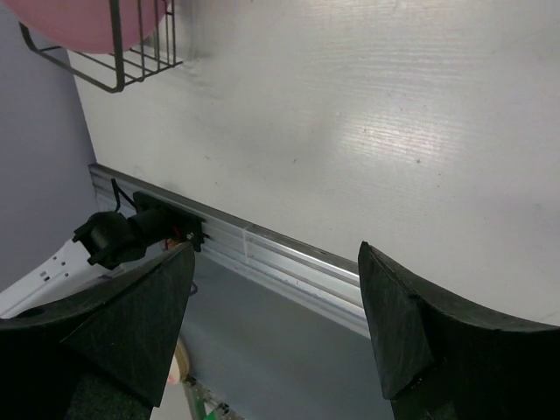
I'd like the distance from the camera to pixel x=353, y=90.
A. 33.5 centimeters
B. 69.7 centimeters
A. 33.5 centimeters
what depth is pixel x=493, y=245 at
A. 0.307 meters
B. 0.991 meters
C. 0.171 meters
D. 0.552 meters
A. 0.307 meters
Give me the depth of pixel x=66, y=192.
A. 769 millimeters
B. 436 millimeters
A. 769 millimeters
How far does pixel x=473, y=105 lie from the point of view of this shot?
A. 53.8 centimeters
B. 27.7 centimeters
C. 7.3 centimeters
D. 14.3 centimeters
B. 27.7 centimeters
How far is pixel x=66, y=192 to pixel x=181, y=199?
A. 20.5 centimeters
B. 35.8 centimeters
B. 35.8 centimeters
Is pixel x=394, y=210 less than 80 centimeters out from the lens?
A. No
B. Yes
B. Yes
